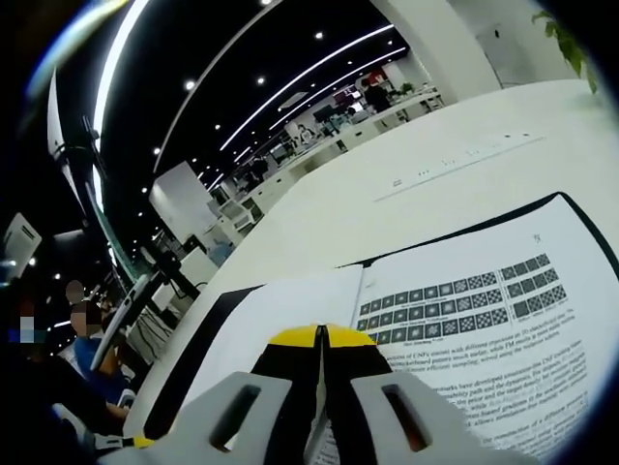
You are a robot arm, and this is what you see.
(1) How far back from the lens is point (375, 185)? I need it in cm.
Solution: ~33 cm
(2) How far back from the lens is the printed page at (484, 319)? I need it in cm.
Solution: ~7 cm
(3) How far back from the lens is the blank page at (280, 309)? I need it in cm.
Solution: ~20 cm
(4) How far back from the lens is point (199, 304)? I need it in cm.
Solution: ~39 cm
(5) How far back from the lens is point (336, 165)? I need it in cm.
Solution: ~73 cm
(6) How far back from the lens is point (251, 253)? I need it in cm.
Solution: ~45 cm
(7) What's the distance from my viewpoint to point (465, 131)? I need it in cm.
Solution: ~29 cm
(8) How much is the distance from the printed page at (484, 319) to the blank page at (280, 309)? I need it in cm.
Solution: ~18 cm
